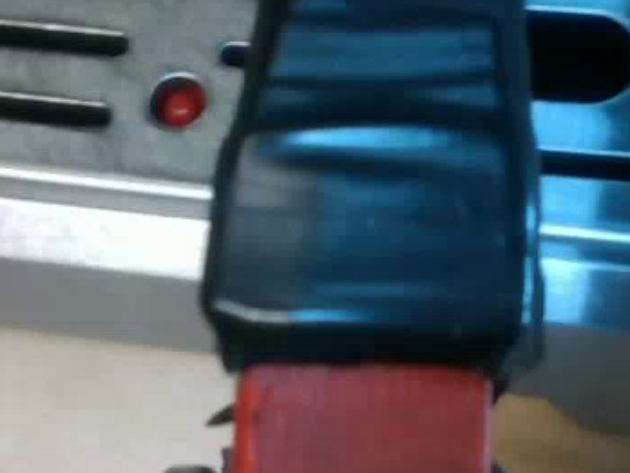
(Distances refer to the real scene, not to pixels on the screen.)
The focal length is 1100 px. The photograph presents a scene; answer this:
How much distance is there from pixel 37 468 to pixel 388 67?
17.2 cm

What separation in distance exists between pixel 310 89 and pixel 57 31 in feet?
0.435

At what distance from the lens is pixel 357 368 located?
8.9 centimetres

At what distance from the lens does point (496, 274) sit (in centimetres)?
8.8

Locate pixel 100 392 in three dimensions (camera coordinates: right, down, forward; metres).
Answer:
(-0.048, 0.035, 0.246)

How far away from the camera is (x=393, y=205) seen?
90mm

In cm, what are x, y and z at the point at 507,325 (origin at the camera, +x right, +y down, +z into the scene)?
(1.5, 0.7, 8.6)

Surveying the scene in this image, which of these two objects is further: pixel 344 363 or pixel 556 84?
pixel 556 84

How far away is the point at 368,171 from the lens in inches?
3.59

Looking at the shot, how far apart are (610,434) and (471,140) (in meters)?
0.155

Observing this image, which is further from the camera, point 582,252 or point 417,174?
point 582,252

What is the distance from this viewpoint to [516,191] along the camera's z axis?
0.296ft

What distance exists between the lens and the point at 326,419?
0.088 metres

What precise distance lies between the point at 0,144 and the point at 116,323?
0.041 meters

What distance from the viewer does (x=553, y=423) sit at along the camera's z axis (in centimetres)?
23.2

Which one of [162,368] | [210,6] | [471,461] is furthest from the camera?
[162,368]

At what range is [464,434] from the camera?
0.287 ft

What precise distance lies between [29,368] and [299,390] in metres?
0.173

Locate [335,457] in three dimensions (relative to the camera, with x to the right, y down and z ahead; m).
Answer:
(0.002, 0.018, 0.087)

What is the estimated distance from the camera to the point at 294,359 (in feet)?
0.294

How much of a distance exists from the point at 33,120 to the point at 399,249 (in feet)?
0.447

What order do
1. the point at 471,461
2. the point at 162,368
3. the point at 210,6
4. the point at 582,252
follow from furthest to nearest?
1. the point at 162,368
2. the point at 210,6
3. the point at 582,252
4. the point at 471,461

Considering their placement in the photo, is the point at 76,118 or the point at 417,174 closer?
the point at 417,174
